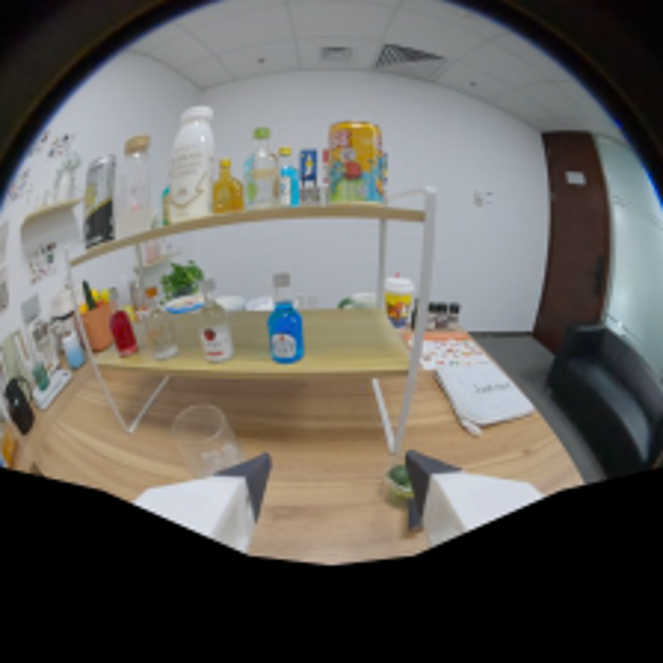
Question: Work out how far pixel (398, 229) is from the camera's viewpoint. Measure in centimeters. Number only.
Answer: 192.5

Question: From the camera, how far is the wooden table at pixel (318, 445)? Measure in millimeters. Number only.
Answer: 373

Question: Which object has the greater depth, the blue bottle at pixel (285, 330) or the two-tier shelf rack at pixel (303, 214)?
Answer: blue bottle

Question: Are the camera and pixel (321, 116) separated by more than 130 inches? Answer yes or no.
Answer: No.

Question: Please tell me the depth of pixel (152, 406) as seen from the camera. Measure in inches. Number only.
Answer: 16.6

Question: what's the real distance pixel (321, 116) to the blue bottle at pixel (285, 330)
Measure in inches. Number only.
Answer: 83.0

